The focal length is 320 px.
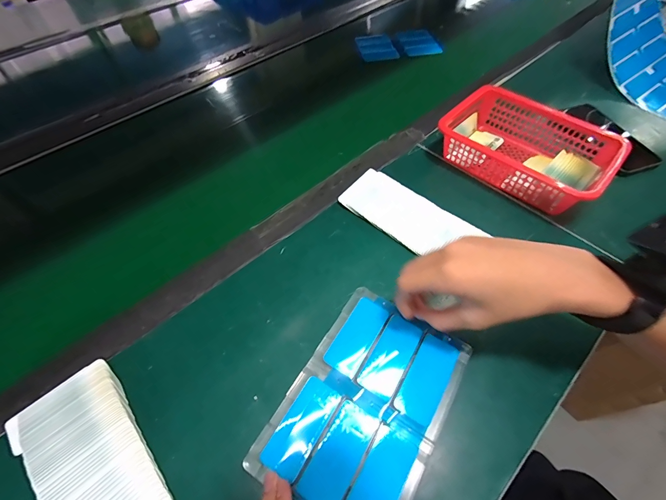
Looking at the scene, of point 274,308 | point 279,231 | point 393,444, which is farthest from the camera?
point 279,231

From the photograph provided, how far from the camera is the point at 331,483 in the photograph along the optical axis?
26.5 cm

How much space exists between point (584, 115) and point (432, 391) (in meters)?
0.570

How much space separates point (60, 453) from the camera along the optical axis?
0.285m

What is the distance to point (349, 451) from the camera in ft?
0.915

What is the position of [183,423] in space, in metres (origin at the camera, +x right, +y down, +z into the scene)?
(-0.143, 0.166, 0.306)

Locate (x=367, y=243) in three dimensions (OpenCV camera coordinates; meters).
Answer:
(0.046, -0.009, 0.422)

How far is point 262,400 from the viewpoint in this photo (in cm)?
32.4

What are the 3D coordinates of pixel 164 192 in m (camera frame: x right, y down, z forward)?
(-0.331, -0.113, 0.627)

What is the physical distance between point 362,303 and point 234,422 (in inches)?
6.87

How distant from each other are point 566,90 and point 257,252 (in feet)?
2.437

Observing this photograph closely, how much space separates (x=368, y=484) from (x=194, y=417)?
173 millimetres

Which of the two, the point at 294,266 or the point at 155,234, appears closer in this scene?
the point at 294,266

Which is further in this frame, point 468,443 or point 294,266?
point 294,266

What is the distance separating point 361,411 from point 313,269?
0.173m

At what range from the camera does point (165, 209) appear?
0.623 m

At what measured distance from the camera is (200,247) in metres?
0.636

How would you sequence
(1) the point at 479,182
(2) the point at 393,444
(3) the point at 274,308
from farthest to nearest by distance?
1. (1) the point at 479,182
2. (3) the point at 274,308
3. (2) the point at 393,444

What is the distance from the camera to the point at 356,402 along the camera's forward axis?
0.984ft

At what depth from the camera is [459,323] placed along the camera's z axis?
0.906 feet

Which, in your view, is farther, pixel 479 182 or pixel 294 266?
pixel 479 182

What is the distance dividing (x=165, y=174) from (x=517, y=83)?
815 mm

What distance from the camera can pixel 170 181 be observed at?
0.636 m
